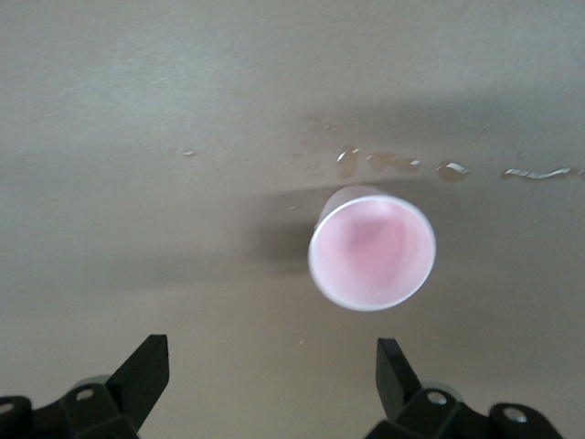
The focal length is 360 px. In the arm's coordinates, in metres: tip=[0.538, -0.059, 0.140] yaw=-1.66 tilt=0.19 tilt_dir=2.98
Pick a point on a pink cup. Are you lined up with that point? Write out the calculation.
Pink cup: at (372, 247)
Spot straight below the gripper: (285, 247)
Offset right in the picture ~ 0.074 m
Offset up in the picture ~ 0.003 m
Picture right, in the arm's axes = (cos(yaw), sin(yaw)) = (cos(-1.66), sin(-1.66)) = (-0.089, -0.996)
Picture up, in the arm's axes = (-sin(yaw), cos(yaw)) = (0.996, -0.089)
Move = offset right * picture right + offset up * picture up = 0.074 * (-0.089, -0.996) + 0.003 * (0.996, -0.089) = (-0.004, -0.074) m
Goal = tip + move = (0.538, -0.059) + (-0.004, -0.074) = (0.534, -0.133) m
Distance to move = sqrt((-0.004)**2 + (-0.074)**2) = 0.074 m
Lined up (within 0.02 m)? 0.074 >= 0.02, so no
